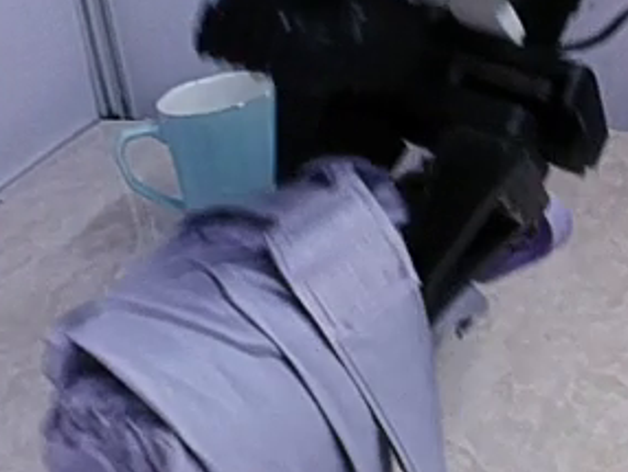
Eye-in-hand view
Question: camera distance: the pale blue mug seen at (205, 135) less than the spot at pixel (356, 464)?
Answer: No

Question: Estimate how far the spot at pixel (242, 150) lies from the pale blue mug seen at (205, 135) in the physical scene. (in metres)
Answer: About 0.028 m

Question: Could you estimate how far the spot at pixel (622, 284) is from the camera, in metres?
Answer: About 0.449 m

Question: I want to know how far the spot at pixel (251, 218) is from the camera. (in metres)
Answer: About 0.189 m

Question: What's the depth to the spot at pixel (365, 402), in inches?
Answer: About 7.1 in

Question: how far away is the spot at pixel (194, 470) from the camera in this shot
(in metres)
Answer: About 0.151 m

